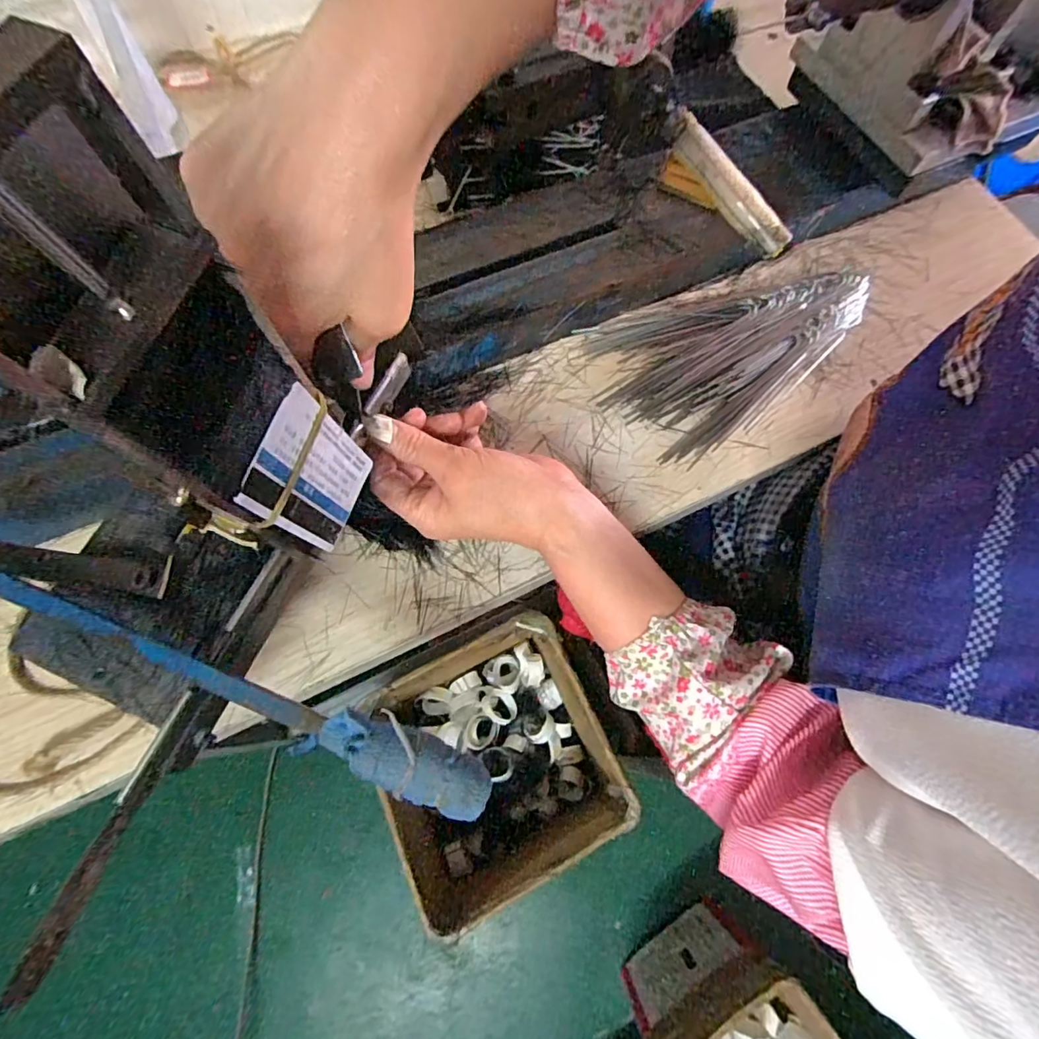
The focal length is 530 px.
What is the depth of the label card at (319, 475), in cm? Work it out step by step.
Opposite edges: (305, 388), (244, 509)
Real size ≈ 6.3 cm
Size in the image = √((305 - 244)² + (509 - 388)²) = 136 px
Depth = focal length · real size / size in the image = 530 · 6.3 / 136 = 24.6 cm
